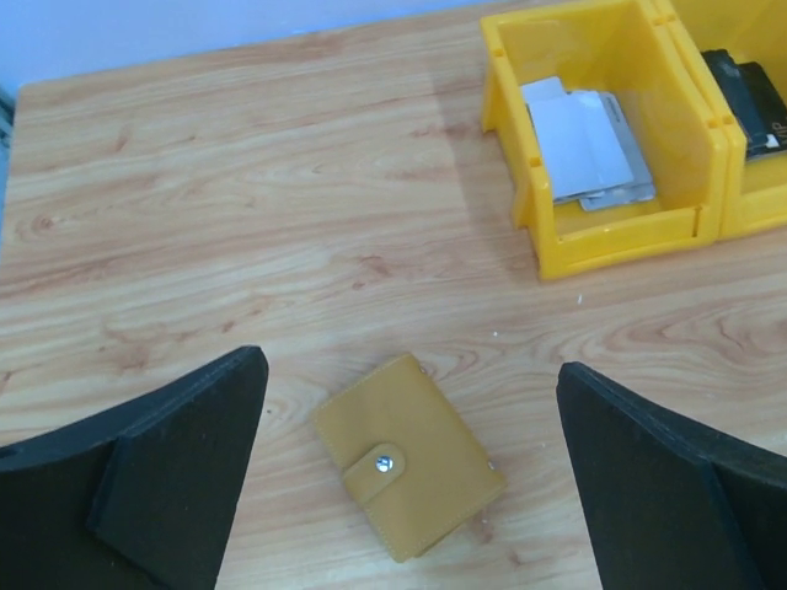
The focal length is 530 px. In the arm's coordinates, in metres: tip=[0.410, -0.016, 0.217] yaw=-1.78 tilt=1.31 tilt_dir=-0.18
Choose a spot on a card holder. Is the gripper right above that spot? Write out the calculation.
Card holder: at (422, 478)
Going straight down, the gripper lands at: (429, 461)
Offset right in the picture ≈ -0.004 m
Offset up in the picture ≈ -0.010 m
Picture right, in the arm's axes = (cos(yaw), sin(yaw)) = (cos(-1.78), sin(-1.78)) = (-0.208, -0.978)
Picture up, in the arm's axes = (-sin(yaw), cos(yaw)) = (0.978, -0.208)
Move = offset right × picture right + offset up × picture up = -0.004 × (-0.208, -0.978) + (-0.010) × (0.978, -0.208) = (-0.009, 0.006) m
Goal = tip + move = (0.410, -0.016) + (-0.009, 0.006) = (0.401, -0.010) m
Length of the move = √((-0.009)² + 0.006²) = 0.011 m
Lined up (within 0.02 m)? 0.011 < 0.02, so yes
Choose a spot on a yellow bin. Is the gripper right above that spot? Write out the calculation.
Yellow bin: at (595, 42)
Going straight down, the gripper lands at: (429, 461)
Offset right in the picture ≈ 0.123 m
Offset up in the picture ≈ 0.294 m
Picture right, in the arm's axes = (cos(yaw), sin(yaw)) = (cos(-1.78), sin(-1.78)) = (-0.208, -0.978)
Picture up, in the arm's axes = (-sin(yaw), cos(yaw)) = (0.978, -0.208)
Move = offset right × picture right + offset up × picture up = 0.123 × (-0.208, -0.978) + 0.294 × (0.978, -0.208) = (0.262, -0.181) m
Goal = tip + move = (0.410, -0.016) + (0.262, -0.181) = (0.672, -0.197) m
Length of the move = √(0.262² + (-0.181)²) = 0.318 m
Lined up (within 0.02 m)? 0.318 ≥ 0.02, so no
